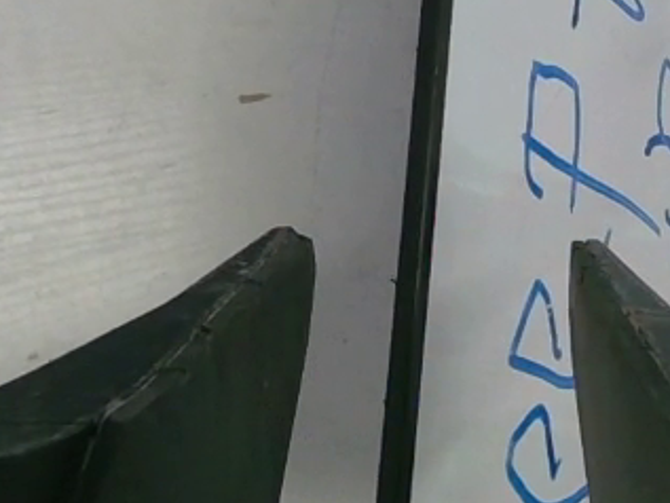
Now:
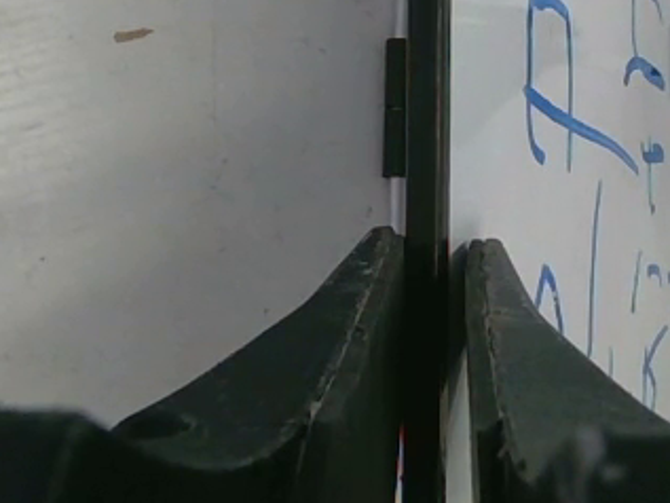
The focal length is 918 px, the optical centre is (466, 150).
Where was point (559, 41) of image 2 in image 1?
[565, 105]
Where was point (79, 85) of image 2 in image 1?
[207, 135]
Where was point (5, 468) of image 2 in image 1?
on the gripper
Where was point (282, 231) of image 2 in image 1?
[363, 272]
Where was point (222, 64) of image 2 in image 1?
[325, 127]
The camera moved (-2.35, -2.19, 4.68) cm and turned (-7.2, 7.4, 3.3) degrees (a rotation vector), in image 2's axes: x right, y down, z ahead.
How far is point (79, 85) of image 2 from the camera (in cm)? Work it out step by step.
In image 1: (207, 135)
Lens distortion: small
Without the rotation = (207, 135) rotated by (7.2, -7.4, -3.3) degrees = (66, 35)
Parallax in y = 35 - 85 = -50 px
Pixels from centre = 35 - 150 = -115 px
Depth = (focal length * move down - pixels from centre * move ahead) / parallax = (918 * (-2.19) - (-115) * 4.68) / (-50) = (-2010.42 - (-538.2)) / (-50) = -1472.22 / (-50) = 29.4 cm
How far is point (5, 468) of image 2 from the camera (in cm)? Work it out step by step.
In image 1: it moves with the camera, so can't triangulate
Depth by eye ≈ 3.3 cm
